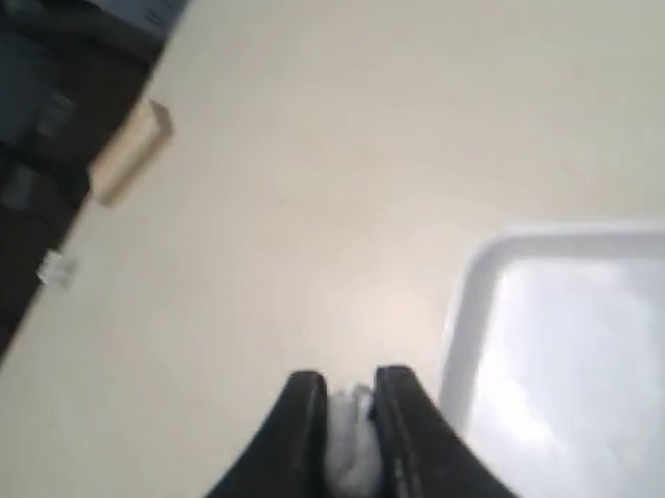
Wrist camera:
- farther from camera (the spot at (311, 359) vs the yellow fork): not in frame
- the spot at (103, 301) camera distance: 662 mm
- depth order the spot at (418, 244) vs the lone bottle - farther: lone bottle not found
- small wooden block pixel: (130, 151)
